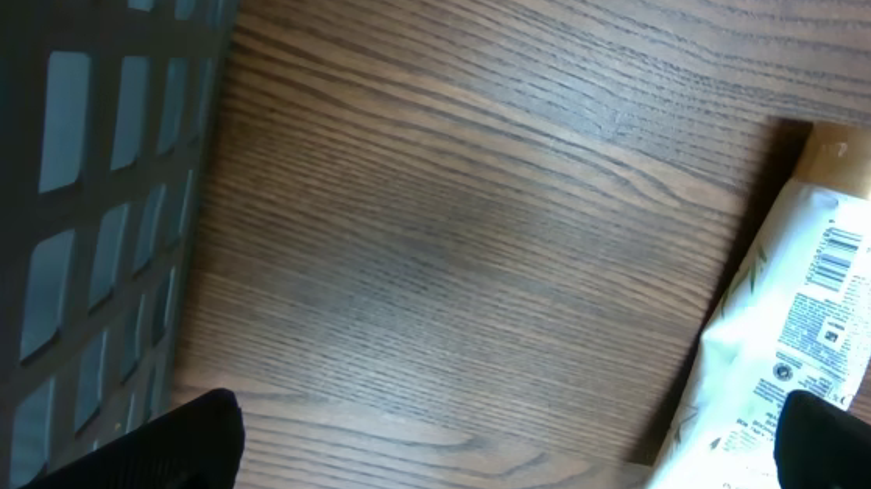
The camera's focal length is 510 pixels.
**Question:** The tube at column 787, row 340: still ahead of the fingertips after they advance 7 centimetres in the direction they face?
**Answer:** yes

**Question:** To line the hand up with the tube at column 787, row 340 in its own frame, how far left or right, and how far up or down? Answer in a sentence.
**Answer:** The gripper should go 13.7 centimetres to the right and 7.7 centimetres down.

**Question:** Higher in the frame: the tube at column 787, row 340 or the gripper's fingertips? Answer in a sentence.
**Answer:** The tube at column 787, row 340 is higher in the frame.

